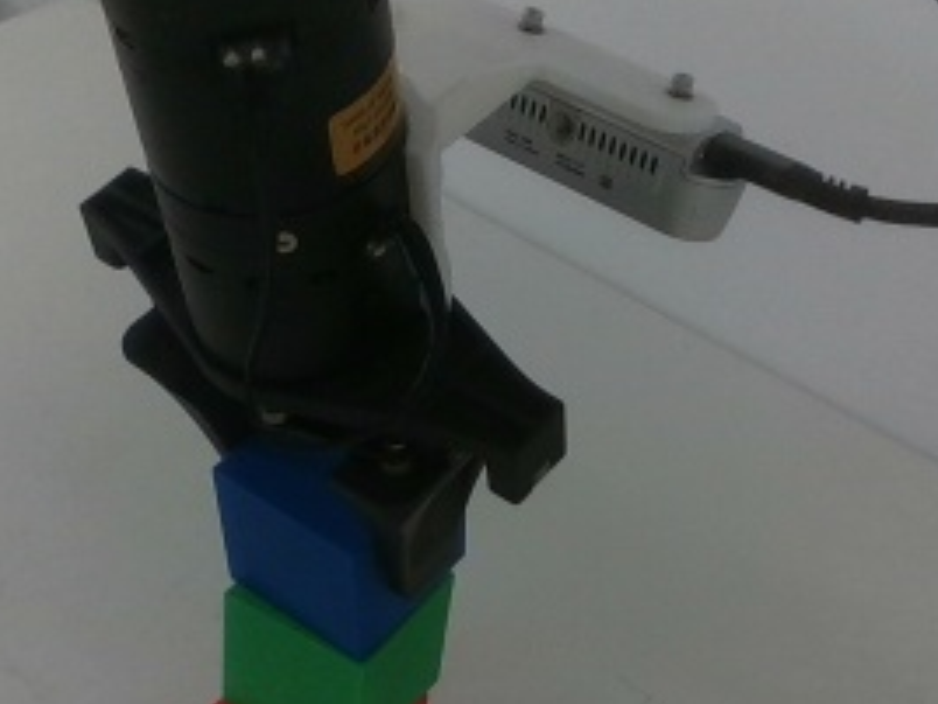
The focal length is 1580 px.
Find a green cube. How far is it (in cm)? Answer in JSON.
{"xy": [330, 698], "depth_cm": 44.8}
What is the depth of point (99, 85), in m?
0.857
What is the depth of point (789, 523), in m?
0.662
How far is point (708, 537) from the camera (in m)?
0.649
